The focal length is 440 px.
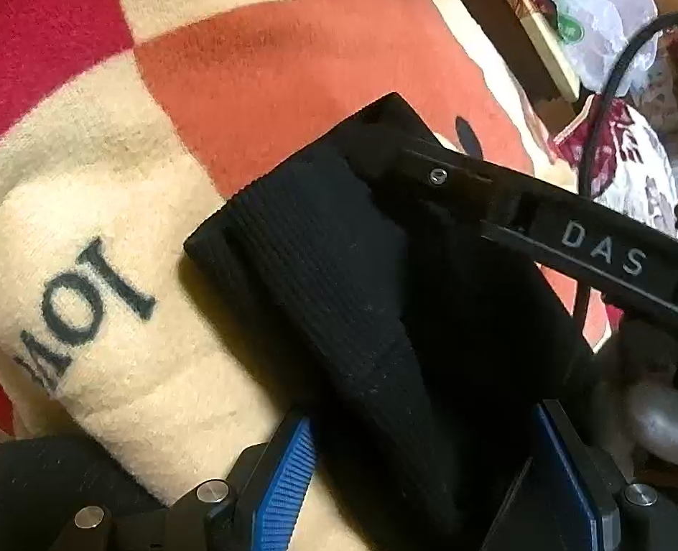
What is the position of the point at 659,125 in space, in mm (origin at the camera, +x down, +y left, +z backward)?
(-577, -1122, -1219)

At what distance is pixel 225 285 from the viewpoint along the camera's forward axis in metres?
0.105

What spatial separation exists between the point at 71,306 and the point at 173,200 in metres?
0.039

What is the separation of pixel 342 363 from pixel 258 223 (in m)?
0.040

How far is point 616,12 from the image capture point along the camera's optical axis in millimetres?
607

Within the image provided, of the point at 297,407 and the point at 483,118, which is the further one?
the point at 483,118

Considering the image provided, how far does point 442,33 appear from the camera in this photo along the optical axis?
0.873ft

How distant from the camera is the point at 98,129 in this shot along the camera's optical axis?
9.7 cm

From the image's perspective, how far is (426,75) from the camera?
0.760 ft

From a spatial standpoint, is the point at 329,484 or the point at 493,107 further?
the point at 493,107

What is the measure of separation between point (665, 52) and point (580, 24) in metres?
0.871

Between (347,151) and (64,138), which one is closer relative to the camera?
(64,138)

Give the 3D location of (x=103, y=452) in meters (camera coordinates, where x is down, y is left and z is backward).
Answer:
(0.045, 0.066, -0.101)

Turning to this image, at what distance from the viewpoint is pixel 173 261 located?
4.28 inches

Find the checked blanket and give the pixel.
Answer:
(258,49)

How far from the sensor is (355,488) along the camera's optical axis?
0.397ft

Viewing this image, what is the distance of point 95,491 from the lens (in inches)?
3.89
